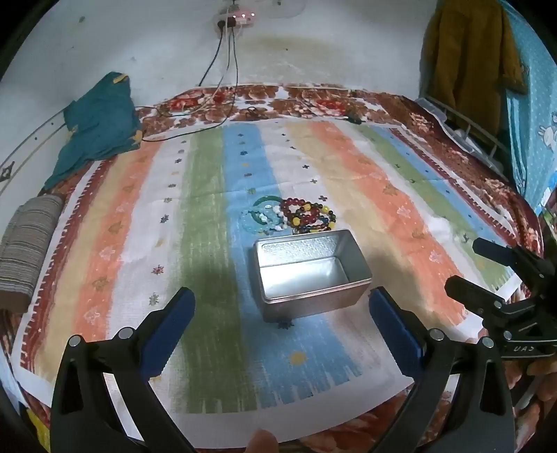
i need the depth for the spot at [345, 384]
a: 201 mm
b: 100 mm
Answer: a
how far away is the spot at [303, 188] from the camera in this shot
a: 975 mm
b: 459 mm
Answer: b
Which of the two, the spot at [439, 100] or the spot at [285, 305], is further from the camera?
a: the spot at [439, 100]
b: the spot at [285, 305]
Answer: a
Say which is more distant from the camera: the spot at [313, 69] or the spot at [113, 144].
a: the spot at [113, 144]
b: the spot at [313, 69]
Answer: b
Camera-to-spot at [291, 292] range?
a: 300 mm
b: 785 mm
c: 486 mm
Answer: a
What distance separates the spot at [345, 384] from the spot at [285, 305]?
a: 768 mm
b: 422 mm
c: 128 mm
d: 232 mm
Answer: c
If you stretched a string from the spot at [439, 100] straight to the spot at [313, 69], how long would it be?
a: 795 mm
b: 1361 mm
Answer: a
